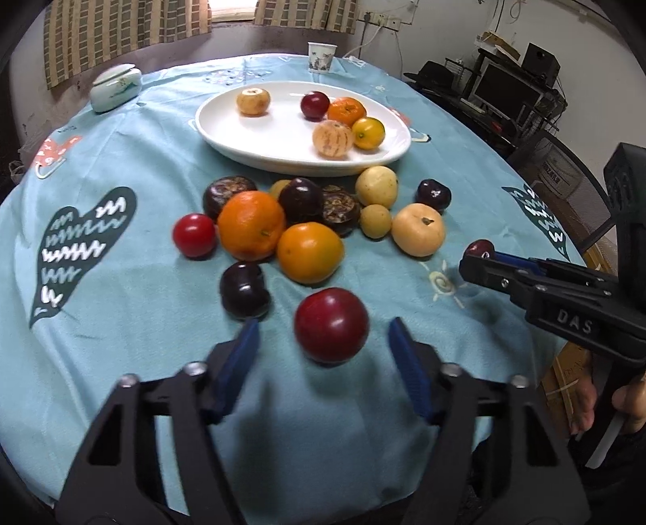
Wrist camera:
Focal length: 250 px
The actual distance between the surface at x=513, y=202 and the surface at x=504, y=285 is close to 24.5 centimetres.
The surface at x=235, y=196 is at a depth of 14.6 centimetres.
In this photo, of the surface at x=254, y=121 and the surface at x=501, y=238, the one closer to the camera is the surface at x=501, y=238.
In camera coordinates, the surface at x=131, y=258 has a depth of 14.6 centimetres.
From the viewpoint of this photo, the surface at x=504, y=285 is 11.9 centimetres away.
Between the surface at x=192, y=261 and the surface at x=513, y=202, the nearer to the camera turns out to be the surface at x=192, y=261.
